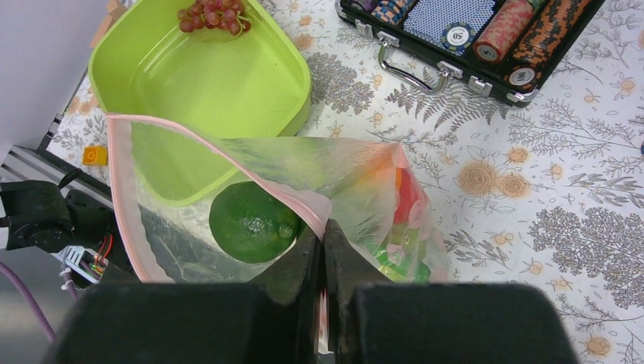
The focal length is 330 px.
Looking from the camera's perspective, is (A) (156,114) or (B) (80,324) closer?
(B) (80,324)

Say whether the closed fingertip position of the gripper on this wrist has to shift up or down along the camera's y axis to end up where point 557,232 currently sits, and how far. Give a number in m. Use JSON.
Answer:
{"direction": "down", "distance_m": 0.036}

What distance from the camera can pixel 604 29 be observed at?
404 millimetres

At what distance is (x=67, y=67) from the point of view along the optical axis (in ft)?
2.245

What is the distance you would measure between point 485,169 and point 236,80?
1.308 feet

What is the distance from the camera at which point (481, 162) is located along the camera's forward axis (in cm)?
41.1

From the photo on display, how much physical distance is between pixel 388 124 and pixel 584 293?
0.980ft

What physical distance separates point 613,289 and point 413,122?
0.953 ft

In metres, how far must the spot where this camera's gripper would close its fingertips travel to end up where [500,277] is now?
0.321

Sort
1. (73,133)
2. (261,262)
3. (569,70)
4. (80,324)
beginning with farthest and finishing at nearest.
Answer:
(73,133) > (569,70) > (261,262) > (80,324)

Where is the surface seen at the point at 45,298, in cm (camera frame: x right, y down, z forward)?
(-47.5, 19.2, 55.2)

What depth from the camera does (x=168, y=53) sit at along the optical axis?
1.930 feet

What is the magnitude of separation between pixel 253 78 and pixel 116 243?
345 mm

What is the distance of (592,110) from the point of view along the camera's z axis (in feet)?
1.278

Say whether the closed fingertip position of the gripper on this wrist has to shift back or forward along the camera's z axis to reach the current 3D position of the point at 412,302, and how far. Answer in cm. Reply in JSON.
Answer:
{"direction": "back", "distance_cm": 11.6}

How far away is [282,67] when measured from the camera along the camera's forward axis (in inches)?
20.19

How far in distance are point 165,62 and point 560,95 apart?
61.6cm

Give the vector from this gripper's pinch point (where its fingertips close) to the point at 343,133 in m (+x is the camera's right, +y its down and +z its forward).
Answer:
(0.027, -0.092, 0.320)

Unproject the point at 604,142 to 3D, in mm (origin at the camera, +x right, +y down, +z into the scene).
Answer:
(326, -50, 380)

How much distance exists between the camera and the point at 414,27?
1.456ft

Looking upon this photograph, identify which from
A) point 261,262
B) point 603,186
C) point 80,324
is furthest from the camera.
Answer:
point 603,186

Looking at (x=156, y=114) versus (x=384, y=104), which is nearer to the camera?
(x=384, y=104)

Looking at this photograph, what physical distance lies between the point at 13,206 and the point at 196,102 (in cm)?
28.0

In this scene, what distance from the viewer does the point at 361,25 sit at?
45.8 centimetres

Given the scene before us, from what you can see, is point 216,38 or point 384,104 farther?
point 216,38

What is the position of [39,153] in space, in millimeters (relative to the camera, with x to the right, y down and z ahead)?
(-577, -65, 654)

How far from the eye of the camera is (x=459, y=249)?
0.398 meters
